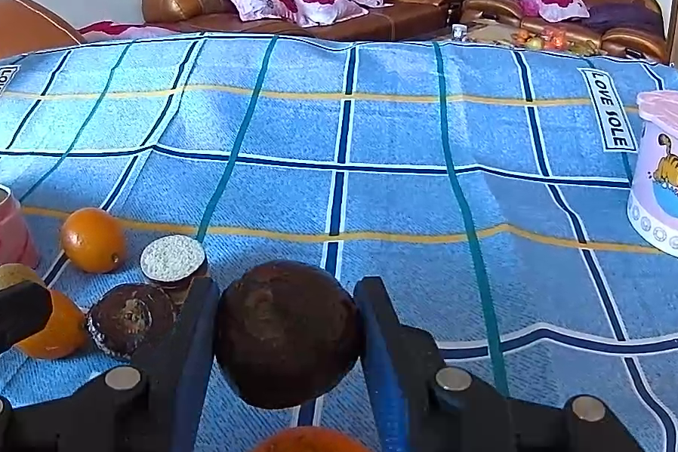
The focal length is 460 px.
The depth of the dark fruit is 10 centimetres.
The dark fruit is approximately 3 centimetres in width.
